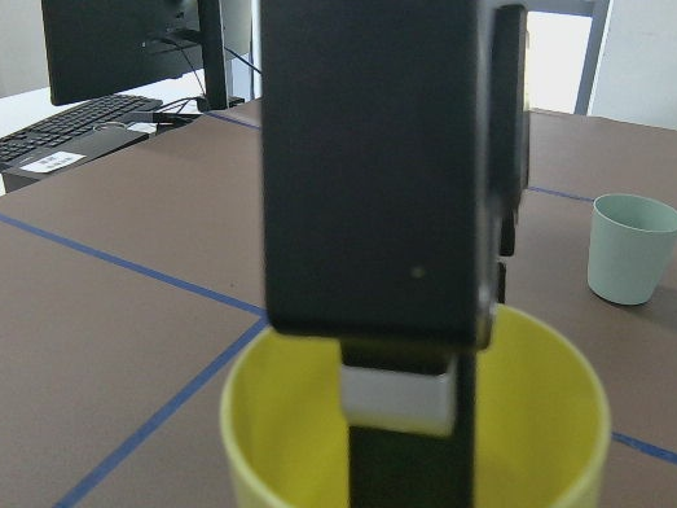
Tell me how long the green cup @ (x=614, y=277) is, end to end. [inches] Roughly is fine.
Approx. 4 in.
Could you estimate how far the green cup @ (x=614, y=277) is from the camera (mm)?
Approx. 539 mm.
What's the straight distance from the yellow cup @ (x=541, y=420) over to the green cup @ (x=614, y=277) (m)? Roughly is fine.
Approx. 0.44 m.
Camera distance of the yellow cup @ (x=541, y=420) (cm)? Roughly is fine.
Approx. 14 cm.
